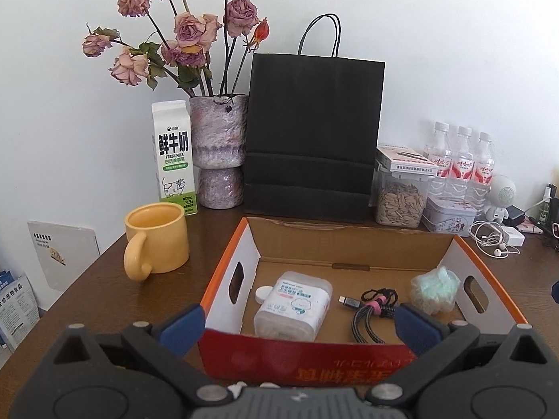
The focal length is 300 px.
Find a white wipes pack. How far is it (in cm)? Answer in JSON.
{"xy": [292, 305], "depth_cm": 30.2}
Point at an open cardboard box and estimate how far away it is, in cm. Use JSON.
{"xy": [230, 277], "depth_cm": 32.3}
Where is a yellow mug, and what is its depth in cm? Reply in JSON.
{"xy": [158, 239], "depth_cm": 38.0}
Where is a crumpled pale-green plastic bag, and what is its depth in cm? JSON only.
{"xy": [436, 287], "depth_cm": 33.0}
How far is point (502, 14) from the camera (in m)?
0.460
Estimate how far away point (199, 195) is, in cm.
63.4
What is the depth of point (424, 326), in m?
0.108
